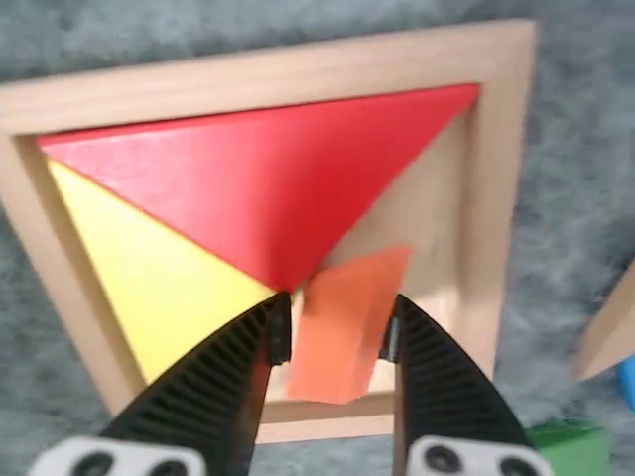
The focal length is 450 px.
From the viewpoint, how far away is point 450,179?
0.115 m

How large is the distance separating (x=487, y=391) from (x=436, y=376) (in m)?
0.010

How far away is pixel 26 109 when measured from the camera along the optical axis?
0.336ft

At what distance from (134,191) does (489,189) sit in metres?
0.089

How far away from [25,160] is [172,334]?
0.209 feet

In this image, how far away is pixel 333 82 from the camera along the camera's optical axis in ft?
0.324

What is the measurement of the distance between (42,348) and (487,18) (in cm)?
16.3

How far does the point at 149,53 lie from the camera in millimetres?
103

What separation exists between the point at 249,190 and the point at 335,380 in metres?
0.060

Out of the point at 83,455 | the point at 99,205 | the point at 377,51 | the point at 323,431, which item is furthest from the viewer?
the point at 323,431

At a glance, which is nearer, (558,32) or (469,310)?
(558,32)

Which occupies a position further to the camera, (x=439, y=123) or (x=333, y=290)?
(x=333, y=290)

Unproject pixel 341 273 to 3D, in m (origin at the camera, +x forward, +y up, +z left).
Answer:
(0.124, -0.010, -0.004)

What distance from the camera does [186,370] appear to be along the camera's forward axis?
9.3 cm

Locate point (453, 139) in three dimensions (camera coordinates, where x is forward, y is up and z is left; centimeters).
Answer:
(10.9, 2.4, -3.1)

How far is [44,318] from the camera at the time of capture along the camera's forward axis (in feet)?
0.469

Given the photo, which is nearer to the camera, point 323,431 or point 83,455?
point 83,455

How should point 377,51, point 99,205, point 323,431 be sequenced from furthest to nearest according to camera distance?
point 323,431 > point 99,205 > point 377,51

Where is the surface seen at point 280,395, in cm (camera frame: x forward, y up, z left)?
(15.7, -5.5, 1.6)

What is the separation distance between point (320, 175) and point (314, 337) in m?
0.049

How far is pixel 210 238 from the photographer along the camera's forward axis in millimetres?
123

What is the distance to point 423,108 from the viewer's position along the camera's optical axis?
0.102m

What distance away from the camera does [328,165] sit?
0.110 metres
